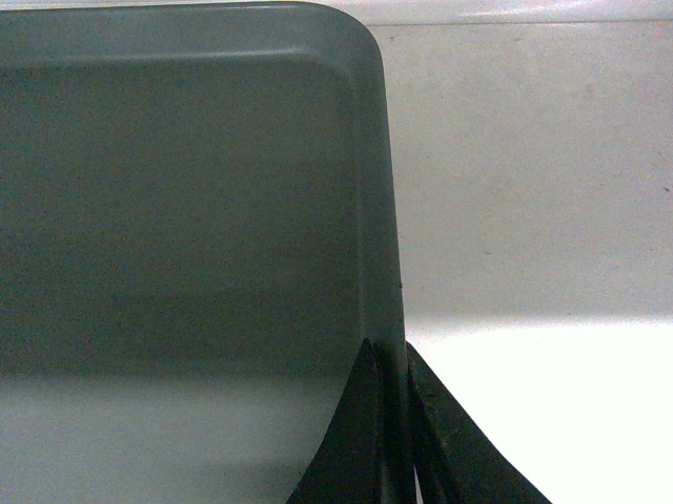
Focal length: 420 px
Let me know the depth of the spot at (13, 439). (in cm) A rough figure will do. Tell me briefly.

It's 10 centimeters away.

Identify whichever of the spot at (269, 303) and the spot at (632, 63) lies farther from the camera. Tell me briefly.

That's the spot at (632, 63).

The spot at (232, 433) and the spot at (580, 370): which one is nearer to the camera? Tell me briefly.

The spot at (232, 433) is the nearer one.

From the camera, how far is the spot at (274, 191) (cm)? A rough figure will do. Tell me briefly.

It's 13 centimeters away.

How far is the spot at (13, 439) away from the spot at (580, 370) (cm)? A rough figure will do. Tell me briefly.

It's about 19 centimeters.

At what distance from the camera does the spot at (258, 184) appear (cm)? A rough figure will do. Tell me briefly.

Maybe 13 centimeters.

Q: distance between the spot at (258, 184) and the spot at (232, 433) (cm)? A rough figure will do. Tell me briefly.

I get 7 centimeters.

